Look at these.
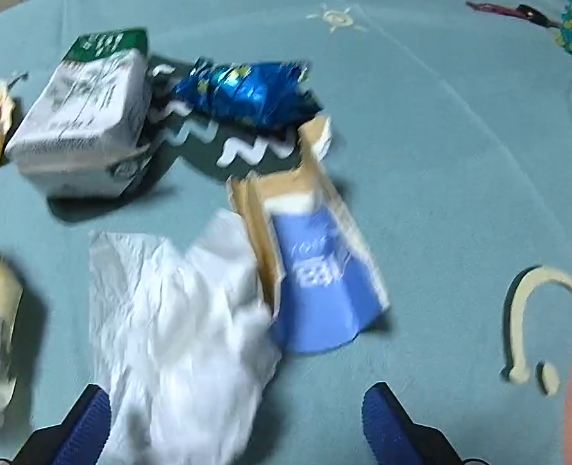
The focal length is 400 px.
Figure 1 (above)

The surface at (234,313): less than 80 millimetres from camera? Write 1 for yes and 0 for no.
0
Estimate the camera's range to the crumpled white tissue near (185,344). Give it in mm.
Depth: 121 millimetres.
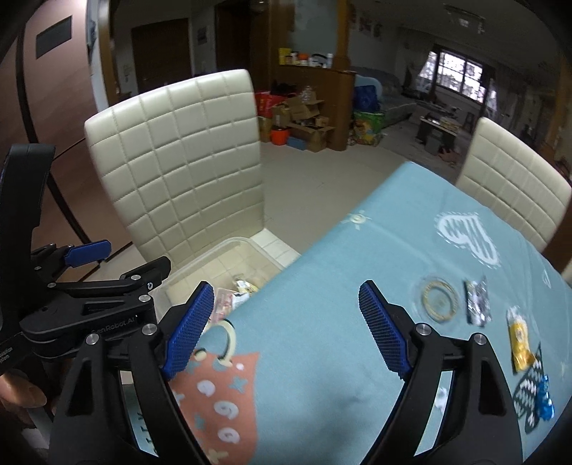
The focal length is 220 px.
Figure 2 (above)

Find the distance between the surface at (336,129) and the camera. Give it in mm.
The surface at (336,129) sits about 2062 millimetres away.
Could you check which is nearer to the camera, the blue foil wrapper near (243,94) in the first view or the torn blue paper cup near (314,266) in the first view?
Should be the torn blue paper cup.
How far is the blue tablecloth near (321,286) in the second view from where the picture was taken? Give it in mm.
I'd estimate 254 millimetres.
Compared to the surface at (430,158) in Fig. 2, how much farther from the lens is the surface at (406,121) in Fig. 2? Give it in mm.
About 1037 millimetres.
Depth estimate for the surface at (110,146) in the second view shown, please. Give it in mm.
It's about 299 millimetres away.
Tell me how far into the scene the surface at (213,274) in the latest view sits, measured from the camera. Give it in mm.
549 millimetres from the camera.
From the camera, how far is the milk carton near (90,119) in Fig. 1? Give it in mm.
Close to 156 millimetres.
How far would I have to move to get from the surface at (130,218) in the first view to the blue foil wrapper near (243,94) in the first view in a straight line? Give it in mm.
Just about 78 millimetres.
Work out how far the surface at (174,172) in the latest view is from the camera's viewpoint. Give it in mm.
I'd say 433 millimetres.
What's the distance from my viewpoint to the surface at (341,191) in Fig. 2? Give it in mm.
The depth is 1684 millimetres.
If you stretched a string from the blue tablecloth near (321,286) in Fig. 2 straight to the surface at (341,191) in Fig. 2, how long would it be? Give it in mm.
1527 millimetres or so.
